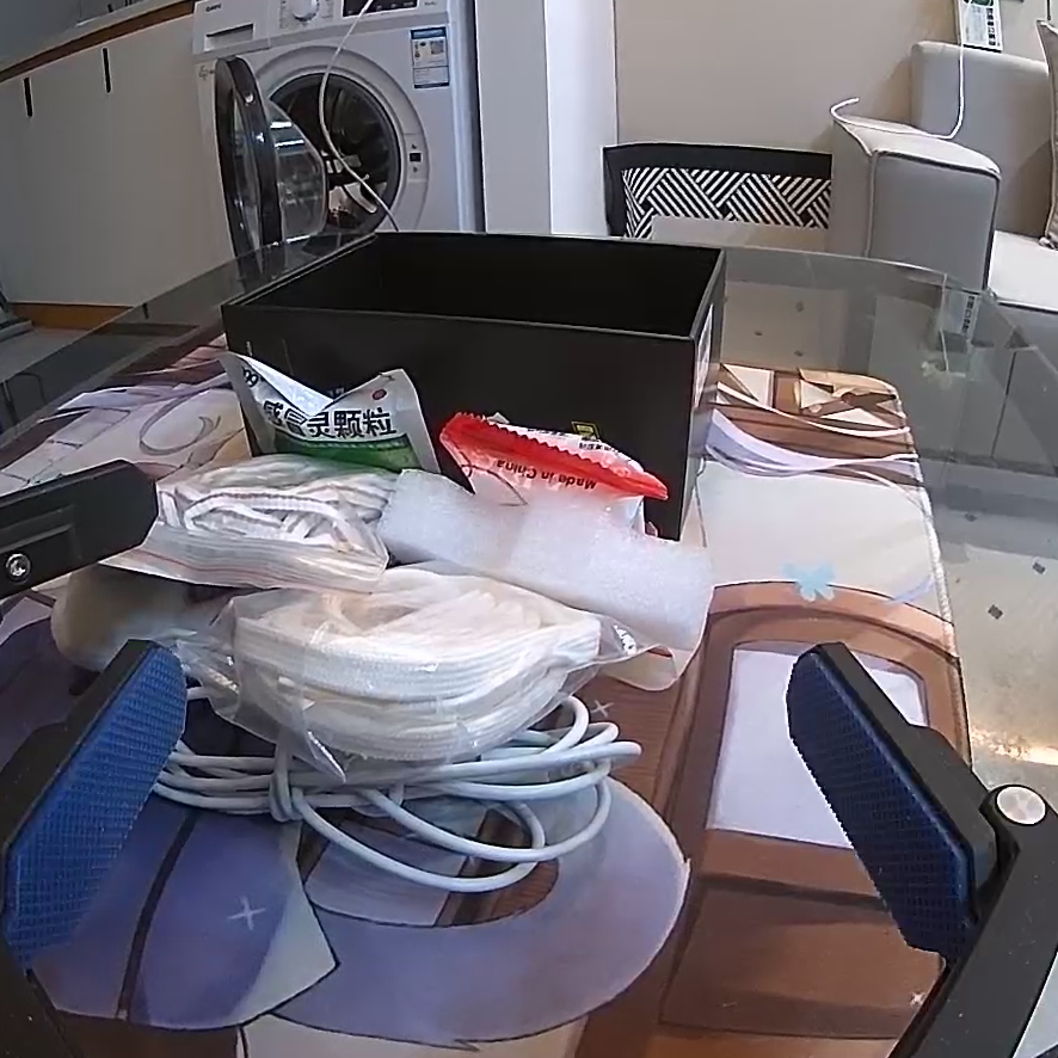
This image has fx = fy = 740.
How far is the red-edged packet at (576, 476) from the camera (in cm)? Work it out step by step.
Real span ≈ 6.3 cm
Edges: (446, 448), (667, 496)
Span in pixels = √((667 - 446)² + (496 - 448)²) = 226 px
Depth = focal length · real span / span in pixels = 740 · 6.3 / 226 = 20.6 cm
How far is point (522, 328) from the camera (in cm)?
21.7
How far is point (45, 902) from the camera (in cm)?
5.7
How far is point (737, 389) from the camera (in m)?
0.344
